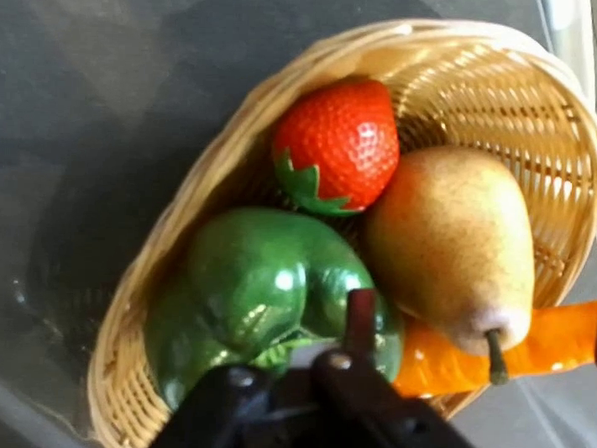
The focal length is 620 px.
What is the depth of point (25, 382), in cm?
28.2
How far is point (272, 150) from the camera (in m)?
0.199
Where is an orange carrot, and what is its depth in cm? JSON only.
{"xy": [557, 339], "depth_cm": 21.2}
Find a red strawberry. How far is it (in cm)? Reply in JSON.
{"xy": [338, 144], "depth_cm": 18.8}
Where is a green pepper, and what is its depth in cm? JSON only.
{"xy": [254, 287], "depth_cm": 17.8}
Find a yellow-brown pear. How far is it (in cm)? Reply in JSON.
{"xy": [460, 237], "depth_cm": 19.8}
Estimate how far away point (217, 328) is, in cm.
17.9
